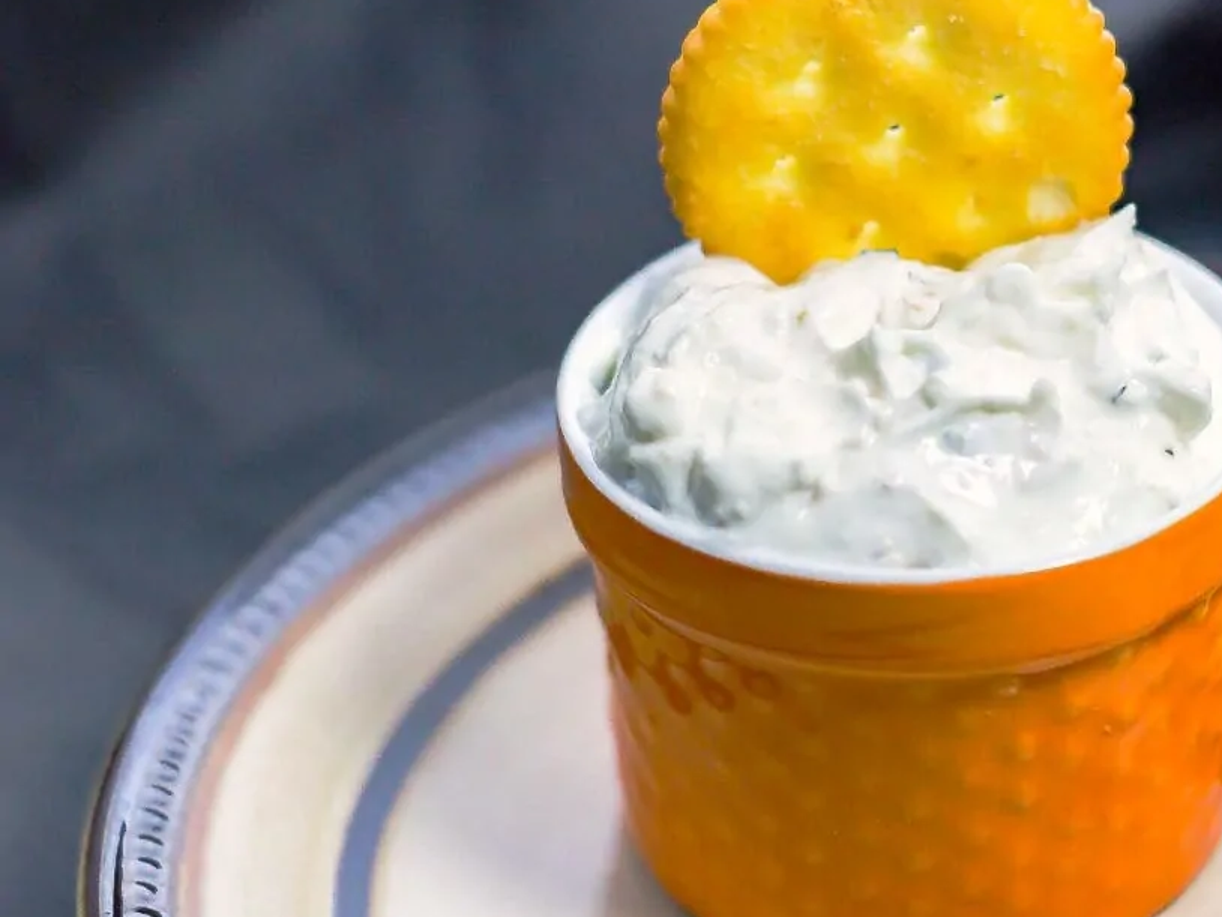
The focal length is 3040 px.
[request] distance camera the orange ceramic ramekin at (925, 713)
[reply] approx. 11.6 in
